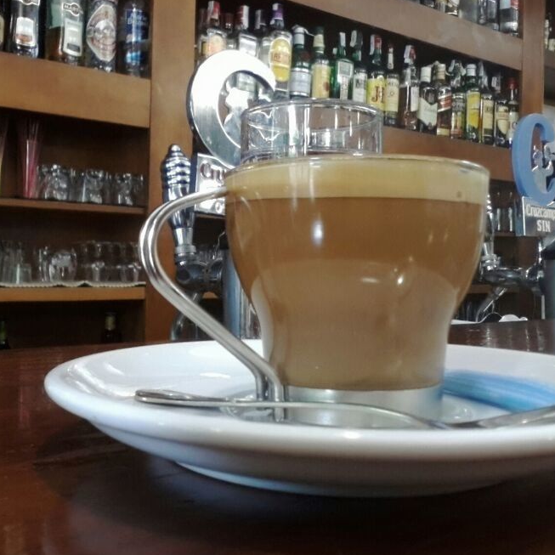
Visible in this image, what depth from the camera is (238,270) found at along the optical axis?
37 centimetres

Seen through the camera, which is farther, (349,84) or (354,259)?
(349,84)

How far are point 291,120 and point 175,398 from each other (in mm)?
358

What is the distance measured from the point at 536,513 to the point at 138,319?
1.58m

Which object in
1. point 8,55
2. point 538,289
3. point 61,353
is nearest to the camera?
point 61,353

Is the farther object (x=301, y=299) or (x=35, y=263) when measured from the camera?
(x=35, y=263)

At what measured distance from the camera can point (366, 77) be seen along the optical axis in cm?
212

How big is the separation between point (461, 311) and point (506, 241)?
64cm

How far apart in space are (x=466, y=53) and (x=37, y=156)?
1.46 m

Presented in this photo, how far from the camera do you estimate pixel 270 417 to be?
31 centimetres

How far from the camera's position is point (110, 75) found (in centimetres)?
159

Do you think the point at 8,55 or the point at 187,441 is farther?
the point at 8,55

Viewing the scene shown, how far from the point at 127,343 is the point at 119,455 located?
45cm

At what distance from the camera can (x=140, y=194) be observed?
171cm

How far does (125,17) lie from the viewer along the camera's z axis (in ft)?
5.46

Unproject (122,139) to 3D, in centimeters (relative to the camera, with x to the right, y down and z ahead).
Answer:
(-40, -35, 179)

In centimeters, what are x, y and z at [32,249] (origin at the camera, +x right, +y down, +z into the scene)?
(-60, -7, 170)

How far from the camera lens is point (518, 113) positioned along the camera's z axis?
8.49 feet

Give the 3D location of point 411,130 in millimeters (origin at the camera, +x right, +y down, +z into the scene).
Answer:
(422, -463, 2225)

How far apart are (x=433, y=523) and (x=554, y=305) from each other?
4.18 ft

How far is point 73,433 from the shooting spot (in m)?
0.32

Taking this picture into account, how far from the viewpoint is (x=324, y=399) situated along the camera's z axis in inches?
12.6

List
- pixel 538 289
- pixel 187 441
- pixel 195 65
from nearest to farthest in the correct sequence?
pixel 187 441 < pixel 538 289 < pixel 195 65
